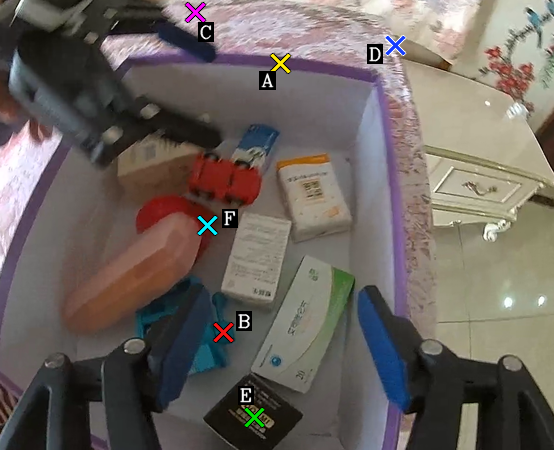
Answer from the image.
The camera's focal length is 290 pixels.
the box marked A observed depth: 9 in
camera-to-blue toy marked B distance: 7 in
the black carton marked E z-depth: 5 in
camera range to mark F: 9 in
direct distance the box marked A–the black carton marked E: 10 in
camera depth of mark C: 21 in
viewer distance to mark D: 18 in
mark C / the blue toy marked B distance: 26 in
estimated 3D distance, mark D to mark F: 20 in
